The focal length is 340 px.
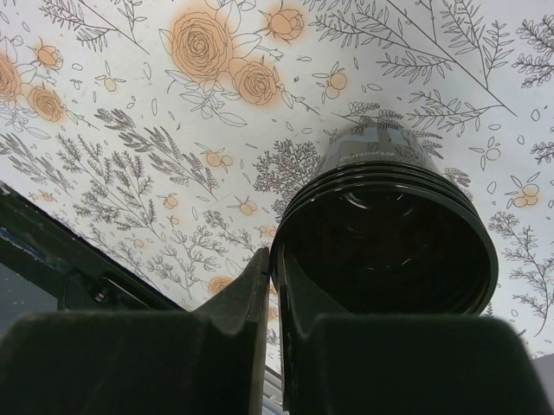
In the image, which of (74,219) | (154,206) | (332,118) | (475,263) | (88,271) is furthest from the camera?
(88,271)

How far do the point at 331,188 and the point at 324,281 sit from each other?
6.2 centimetres

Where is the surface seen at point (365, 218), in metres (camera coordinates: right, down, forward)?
(0.051, 0.004, 0.196)

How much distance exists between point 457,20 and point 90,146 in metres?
0.27

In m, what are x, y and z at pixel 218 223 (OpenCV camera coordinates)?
(-0.050, 0.010, 0.290)

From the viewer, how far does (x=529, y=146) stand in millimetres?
202

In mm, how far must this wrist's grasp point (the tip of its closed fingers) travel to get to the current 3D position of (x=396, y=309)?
69

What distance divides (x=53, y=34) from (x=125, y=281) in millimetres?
240

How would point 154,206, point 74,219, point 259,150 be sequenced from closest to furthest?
point 259,150
point 154,206
point 74,219

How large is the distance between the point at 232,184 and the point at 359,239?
11.7 cm

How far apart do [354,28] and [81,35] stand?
0.586ft

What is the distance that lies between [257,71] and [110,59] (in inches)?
4.11

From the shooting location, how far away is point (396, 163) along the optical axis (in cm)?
13.4

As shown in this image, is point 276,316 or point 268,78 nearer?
point 268,78

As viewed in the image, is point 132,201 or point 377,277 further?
point 132,201

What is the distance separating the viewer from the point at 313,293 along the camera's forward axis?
9.3cm

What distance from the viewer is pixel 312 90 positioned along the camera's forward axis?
0.21 metres

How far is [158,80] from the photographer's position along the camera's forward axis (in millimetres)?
231

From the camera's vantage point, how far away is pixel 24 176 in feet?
1.02

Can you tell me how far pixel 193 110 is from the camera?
0.24 meters

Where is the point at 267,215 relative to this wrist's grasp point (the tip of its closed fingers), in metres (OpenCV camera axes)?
(-0.006, -0.016, 0.125)

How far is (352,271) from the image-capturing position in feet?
0.59

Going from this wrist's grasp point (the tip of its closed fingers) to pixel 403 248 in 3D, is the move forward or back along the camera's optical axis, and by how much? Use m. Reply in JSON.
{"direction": "forward", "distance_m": 0.028}

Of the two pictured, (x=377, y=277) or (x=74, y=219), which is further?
(x=74, y=219)

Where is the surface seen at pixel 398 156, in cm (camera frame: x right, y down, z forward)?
(5.3, -2.4, 14.8)

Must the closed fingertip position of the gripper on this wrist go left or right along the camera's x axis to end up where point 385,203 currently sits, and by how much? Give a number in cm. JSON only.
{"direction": "right", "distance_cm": 6.4}

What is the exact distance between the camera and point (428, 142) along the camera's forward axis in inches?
8.44
